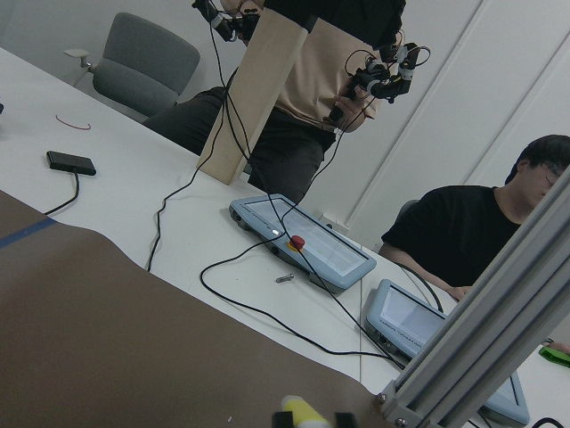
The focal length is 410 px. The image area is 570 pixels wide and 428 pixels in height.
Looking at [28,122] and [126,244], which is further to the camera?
[28,122]

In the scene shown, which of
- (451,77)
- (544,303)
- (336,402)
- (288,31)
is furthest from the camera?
(451,77)

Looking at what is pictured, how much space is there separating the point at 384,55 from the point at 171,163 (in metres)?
0.547

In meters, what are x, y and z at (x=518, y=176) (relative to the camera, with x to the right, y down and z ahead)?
(0.699, -0.116, 1.235)

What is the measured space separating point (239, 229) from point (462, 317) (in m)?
0.558

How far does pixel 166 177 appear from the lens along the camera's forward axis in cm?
89.2

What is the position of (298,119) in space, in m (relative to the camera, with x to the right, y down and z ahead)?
(0.046, -0.323, 1.382)

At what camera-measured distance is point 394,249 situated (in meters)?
1.335

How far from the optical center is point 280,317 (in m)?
0.648

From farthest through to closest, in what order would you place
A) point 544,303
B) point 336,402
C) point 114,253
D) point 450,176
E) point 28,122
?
point 450,176
point 28,122
point 114,253
point 336,402
point 544,303

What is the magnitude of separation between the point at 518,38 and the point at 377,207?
1.063 metres

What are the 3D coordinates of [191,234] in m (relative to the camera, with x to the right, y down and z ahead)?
(-0.165, 0.034, 0.735)

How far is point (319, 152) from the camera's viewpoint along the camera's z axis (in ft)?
4.551

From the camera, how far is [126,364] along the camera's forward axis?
1.010 feet

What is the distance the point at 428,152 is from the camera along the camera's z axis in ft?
7.225

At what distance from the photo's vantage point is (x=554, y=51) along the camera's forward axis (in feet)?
6.437

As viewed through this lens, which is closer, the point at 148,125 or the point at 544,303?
the point at 544,303

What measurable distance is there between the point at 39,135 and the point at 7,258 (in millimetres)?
545

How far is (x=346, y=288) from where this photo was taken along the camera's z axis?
30.61 inches

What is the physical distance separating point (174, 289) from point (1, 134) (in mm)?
550

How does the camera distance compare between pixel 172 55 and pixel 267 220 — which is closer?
pixel 267 220

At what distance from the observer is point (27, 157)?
0.701m

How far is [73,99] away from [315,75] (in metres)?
0.730
